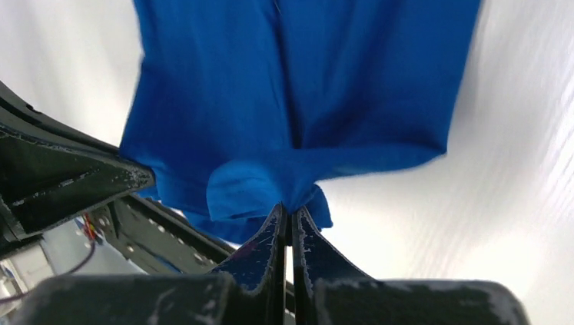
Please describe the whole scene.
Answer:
A blue piece of fabric with folds and creases lies on a pale, whitish surface. The dark jaws of a gripper reach up from the bottom of the view to the fabric, and another dark, pointed mechanical part touches it from the left. Some blurred clutter is visible in the lower left corner.
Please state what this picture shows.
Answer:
The picture shows a blue cloth on a pale surface, with the dark jaws of a gripper at the cloth's lower edge and another dark mechanical part at the left.
Measure how far the spot at (x=556, y=126) and the cloth seen at (x=296, y=77) are from each other. No need to be exact. Use a full sentence.
Answer:
The estimated distance from the cloth seen at (x=296, y=77) to the spot at (x=556, y=126) is 0.13m.
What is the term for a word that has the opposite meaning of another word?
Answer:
Such a word is called an antonym.
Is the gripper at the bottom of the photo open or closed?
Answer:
It appears closed.
